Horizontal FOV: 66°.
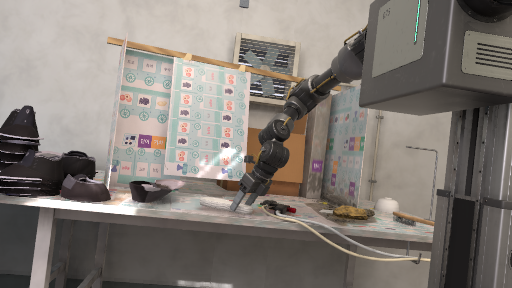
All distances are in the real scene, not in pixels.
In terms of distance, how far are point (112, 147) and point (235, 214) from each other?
1.577ft

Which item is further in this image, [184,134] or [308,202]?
[308,202]

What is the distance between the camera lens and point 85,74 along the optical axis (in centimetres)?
221.4

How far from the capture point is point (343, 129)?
186.3 centimetres

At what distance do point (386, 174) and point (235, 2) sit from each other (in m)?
1.401

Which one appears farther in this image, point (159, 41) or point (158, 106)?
point (159, 41)

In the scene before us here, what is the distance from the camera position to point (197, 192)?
1.702 metres

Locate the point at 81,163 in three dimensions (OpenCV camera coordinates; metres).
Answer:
(-0.581, 0.065, 1.309)

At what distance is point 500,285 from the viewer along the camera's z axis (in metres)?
0.739

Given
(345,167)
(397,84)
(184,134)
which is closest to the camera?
(397,84)

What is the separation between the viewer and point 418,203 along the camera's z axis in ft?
8.166

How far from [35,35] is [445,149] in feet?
8.341

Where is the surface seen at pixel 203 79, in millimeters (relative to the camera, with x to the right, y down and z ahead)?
(-219, -268, 1635)

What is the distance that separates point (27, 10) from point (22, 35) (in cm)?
14.2

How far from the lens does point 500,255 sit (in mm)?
739

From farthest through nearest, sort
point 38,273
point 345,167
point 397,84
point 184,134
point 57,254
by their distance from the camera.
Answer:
1. point 57,254
2. point 345,167
3. point 184,134
4. point 38,273
5. point 397,84

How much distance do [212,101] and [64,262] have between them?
1.249 metres

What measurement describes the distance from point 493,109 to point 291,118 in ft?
2.045

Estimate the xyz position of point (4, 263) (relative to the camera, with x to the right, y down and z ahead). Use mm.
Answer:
(-1376, 654, 2150)

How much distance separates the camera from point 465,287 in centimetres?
81.1

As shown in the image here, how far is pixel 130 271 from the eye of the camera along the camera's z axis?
2.242m

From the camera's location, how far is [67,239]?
6.887ft

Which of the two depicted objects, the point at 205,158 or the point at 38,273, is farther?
the point at 205,158
